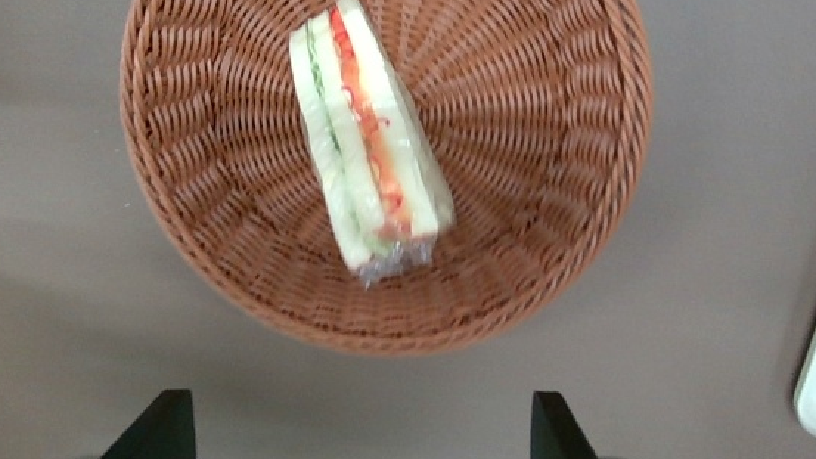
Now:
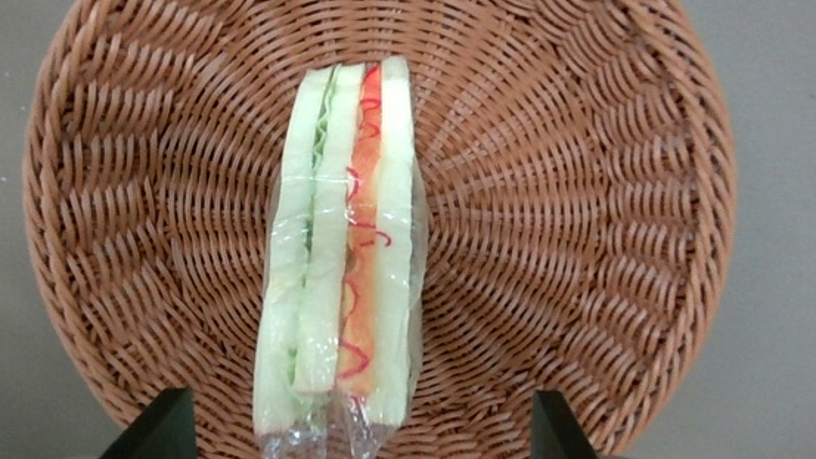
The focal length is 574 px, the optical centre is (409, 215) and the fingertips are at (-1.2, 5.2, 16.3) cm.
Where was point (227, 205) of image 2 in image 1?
[280, 155]
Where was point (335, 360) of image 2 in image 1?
[381, 207]
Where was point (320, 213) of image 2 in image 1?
[336, 123]
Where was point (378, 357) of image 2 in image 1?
[406, 193]
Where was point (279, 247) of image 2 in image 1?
[319, 155]
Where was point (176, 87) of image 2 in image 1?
[208, 87]
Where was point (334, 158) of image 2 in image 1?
[331, 84]
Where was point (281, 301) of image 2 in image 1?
[333, 187]
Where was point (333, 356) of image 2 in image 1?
[378, 205]
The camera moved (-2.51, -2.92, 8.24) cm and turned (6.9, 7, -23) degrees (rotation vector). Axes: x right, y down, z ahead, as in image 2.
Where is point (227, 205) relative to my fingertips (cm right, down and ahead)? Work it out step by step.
In image 1: (280, 155)
Lens distortion: small
Without the rotation = (280, 155) rotated by (-6.9, -7, 23) degrees = (229, 161)
Shift in y = 161 - 205 = -44 px
Pixels from centre = 161 - 215 = -54 px
Depth = (focal length * move down - pixels from centre * move ahead) / shift = (574 * (-2.92) - (-54) * 8.24) / (-44) = (-1676.08 - (-444.96)) / (-44) = -1231.12 / (-44) = 28.0 cm
Right of the camera = (x - centre x) * depth / focal length = (227 - 409) * 28.0 / 574 = -8.9 cm
Down from the camera = (y - centre y) * depth / focal length = (205 - 215) * 28.0 / 574 = -0.5 cm
From the fingertips = (right, down, depth) - fingertips = (-8.9, -0.5, 28.0) - (-1.2, 5.2, 16.3) = (-7.7, -5.7, 11.7) cm
Between the fingers? no
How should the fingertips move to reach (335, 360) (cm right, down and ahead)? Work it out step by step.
In image 1: (381, 207)
Lens distortion: small
Without the rotation = (381, 207) rotated by (-6.9, -7, 23) degrees = (303, 250)
Shift in y = 250 - 360 = -110 px
Pixels from centre = 250 - 215 = 35 px
Depth = (focal length * move down - pixels from centre * move ahead) / shift = (574 * (-2.92) - 35 * 8.24) / (-110) = (-1676.08 - 288.4) / (-110) = -1964.48 / (-110) = 17.9 cm
Right of the camera = (x - centre x) * depth / focal length = (335 - 409) * 17.9 / 574 = -2.3 cm
Down from the camera = (y - centre y) * depth / focal length = (360 - 215) * 17.9 / 574 = 4.5 cm
From the fingertips = (right, down, depth) - fingertips = (-2.3, 4.5, 17.9) - (-1.2, 5.2, 16.3) = (-1.1, -0.7, 1.6) cm
Between the fingers? no
